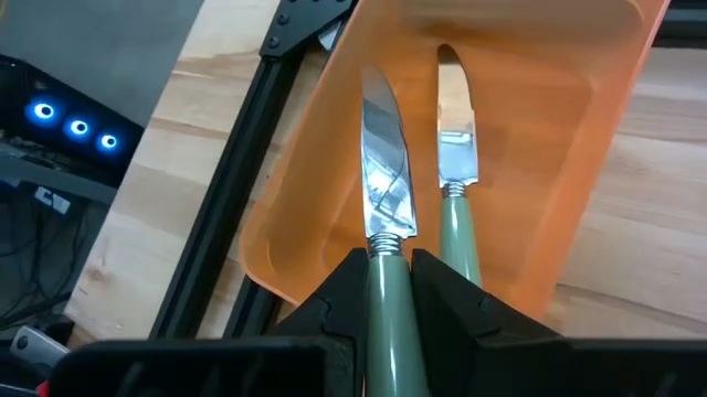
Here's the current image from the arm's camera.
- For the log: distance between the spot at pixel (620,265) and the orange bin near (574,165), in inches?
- 2.1 in
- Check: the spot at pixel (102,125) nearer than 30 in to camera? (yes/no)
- no
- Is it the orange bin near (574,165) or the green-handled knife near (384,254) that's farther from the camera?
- the orange bin
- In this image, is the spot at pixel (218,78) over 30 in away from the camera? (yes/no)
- no
